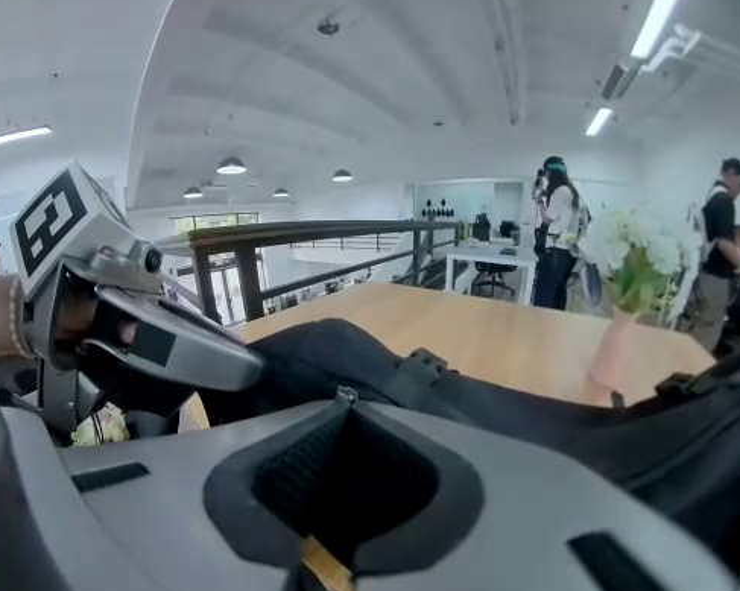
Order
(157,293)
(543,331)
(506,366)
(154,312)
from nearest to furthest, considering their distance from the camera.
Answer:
(154,312) < (157,293) < (506,366) < (543,331)

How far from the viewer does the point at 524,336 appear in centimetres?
47.5

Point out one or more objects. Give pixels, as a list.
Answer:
- bag [593, 424]

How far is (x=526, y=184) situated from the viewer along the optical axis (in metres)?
4.466

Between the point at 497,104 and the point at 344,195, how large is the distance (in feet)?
13.685

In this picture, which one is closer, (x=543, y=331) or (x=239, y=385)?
(x=239, y=385)

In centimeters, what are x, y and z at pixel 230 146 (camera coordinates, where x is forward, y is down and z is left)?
(397.5, -331.0, 303.8)

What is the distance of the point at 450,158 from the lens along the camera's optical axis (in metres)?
4.979

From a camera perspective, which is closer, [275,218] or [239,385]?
[239,385]

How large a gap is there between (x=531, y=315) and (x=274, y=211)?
6545mm

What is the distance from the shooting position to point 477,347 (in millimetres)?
445

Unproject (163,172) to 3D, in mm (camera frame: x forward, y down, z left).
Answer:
(3862, -2993, 4940)

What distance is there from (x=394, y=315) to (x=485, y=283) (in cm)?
323.7

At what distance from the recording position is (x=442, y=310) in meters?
0.641

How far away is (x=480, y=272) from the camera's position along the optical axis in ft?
11.685

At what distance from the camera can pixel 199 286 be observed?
56.4 cm

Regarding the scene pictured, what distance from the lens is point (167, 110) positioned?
2288 mm

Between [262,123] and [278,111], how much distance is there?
472mm
